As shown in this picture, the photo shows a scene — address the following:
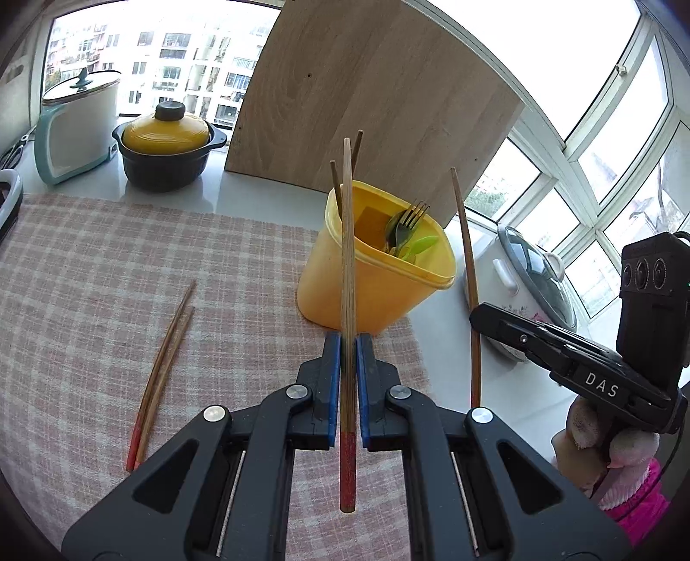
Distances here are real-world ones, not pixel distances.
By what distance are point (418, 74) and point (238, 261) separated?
439mm

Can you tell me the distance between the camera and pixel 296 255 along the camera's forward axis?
1.218 feet

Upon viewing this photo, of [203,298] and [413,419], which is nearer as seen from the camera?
[413,419]

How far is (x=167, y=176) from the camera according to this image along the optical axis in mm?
303

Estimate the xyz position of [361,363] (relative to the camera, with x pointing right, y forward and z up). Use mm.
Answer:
(6, 95, -34)

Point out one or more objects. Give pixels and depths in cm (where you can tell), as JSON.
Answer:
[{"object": "yellow plastic tub", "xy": [380, 294], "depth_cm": 25.5}, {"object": "pink checked cloth", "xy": [95, 302]}, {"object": "metal fork", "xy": [410, 220], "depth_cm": 31.3}]

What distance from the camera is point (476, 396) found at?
0.477ft

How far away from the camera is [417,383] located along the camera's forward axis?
32.1cm

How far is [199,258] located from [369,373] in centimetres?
28.2

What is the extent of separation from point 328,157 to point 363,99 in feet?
0.419

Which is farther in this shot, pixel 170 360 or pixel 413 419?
pixel 170 360

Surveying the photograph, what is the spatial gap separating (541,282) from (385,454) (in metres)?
0.398

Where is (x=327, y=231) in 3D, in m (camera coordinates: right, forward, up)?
(-0.017, 0.236, 0.037)

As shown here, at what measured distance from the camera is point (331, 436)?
6.6 centimetres

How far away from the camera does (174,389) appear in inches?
7.58

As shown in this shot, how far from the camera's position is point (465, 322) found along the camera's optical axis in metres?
0.460

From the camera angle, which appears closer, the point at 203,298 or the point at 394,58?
the point at 203,298

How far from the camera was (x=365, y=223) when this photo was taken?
12.71 inches
